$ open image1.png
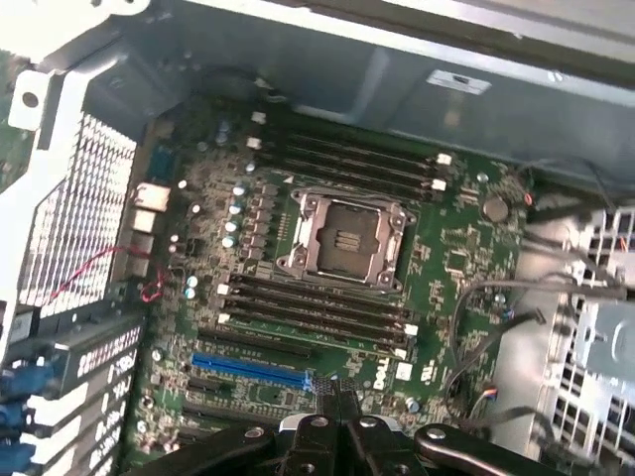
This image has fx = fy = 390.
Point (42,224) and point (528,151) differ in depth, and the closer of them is point (42,224).
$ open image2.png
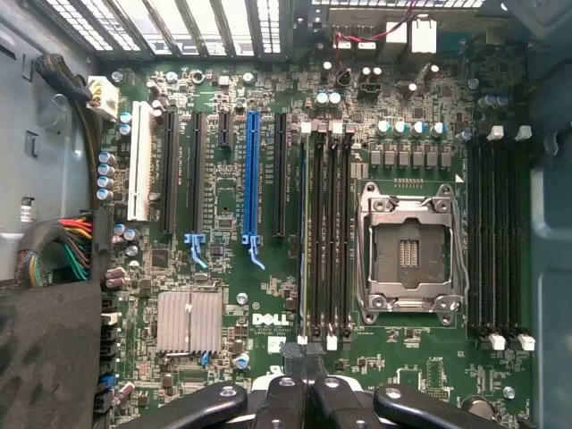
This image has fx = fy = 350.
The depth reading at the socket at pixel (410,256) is 25.7 cm.
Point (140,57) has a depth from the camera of 26.5 cm.
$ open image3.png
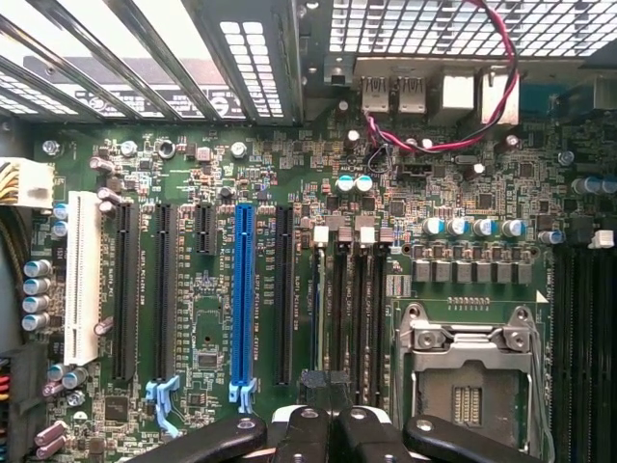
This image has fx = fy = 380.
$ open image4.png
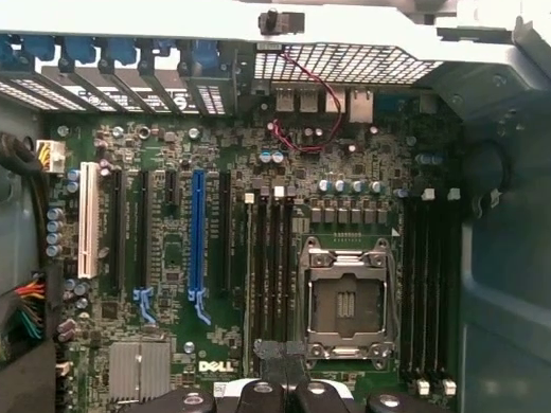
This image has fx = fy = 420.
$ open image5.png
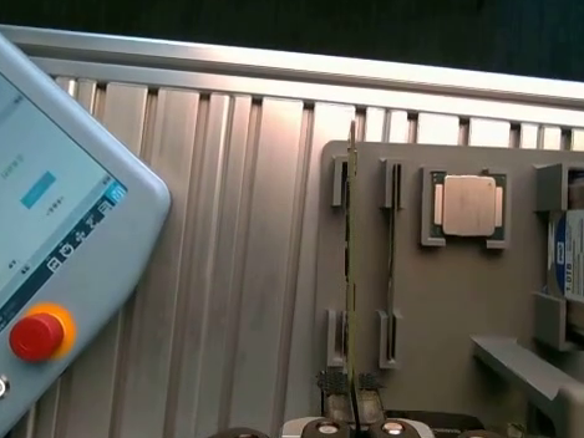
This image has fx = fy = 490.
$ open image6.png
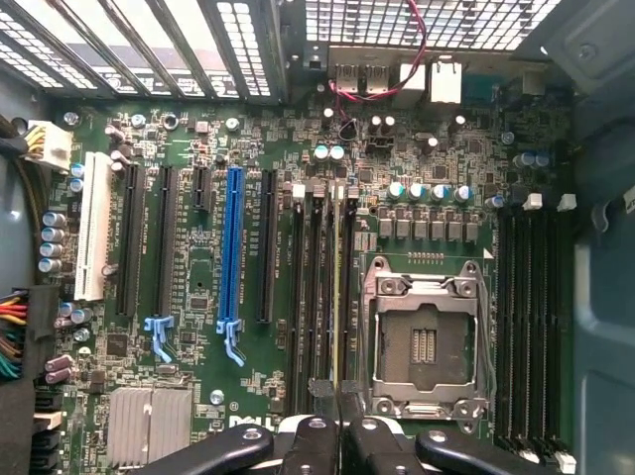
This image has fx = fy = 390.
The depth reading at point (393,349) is 23.0 cm.
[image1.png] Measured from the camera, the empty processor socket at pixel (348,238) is 31.6 cm away.
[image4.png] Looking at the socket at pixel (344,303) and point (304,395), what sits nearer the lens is point (304,395).
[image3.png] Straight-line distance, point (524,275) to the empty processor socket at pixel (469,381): 6.1 cm.
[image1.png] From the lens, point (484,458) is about 8.8 cm away.
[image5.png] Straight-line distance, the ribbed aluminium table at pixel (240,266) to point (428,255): 13.9 cm.
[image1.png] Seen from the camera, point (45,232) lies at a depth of 19.3 cm.
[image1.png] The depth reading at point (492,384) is 31.5 cm.
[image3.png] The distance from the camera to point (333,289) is 19.6 cm.
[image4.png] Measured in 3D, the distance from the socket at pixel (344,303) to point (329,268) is 3.2 cm.
